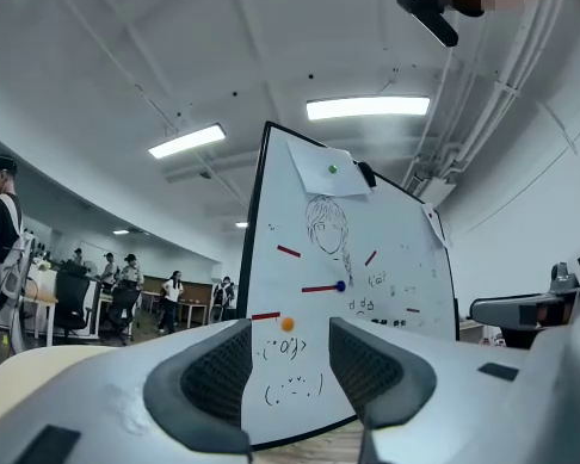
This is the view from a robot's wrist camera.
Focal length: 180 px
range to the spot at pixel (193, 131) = 1.9 m
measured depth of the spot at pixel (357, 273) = 0.5 m
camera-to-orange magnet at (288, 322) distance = 0.4 m
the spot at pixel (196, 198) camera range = 4.5 m
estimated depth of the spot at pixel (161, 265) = 4.8 m
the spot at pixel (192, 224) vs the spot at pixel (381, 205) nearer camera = The spot at pixel (381, 205)
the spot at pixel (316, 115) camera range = 1.6 m
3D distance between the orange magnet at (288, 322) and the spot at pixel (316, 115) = 1.9 m
